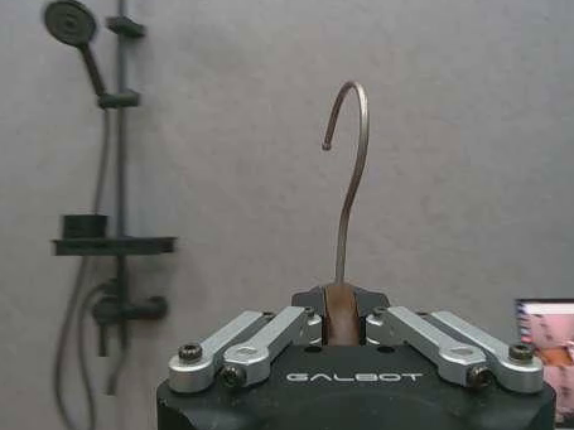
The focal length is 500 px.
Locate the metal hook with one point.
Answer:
(363, 141)

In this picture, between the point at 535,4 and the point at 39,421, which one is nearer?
the point at 535,4

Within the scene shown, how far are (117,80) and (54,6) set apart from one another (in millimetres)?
218

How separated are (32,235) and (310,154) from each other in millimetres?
772

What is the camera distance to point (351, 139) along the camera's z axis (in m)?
1.097

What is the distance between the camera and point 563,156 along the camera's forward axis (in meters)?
1.040

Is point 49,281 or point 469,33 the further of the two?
point 49,281

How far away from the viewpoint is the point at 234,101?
1213 millimetres

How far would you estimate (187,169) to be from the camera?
1.241 meters

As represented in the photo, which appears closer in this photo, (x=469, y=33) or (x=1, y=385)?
(x=469, y=33)

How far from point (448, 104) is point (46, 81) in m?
1.041

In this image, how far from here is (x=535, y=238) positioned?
1056mm

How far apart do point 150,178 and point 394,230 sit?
24.28 inches

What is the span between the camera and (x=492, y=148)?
1074 millimetres

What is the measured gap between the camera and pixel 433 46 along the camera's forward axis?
3.613ft

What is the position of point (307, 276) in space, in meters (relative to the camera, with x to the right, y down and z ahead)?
(0.050, 0.144, 1.173)

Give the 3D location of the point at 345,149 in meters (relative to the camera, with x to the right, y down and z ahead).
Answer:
(0.137, -0.154, 1.149)

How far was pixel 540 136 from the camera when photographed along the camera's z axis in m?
1.050
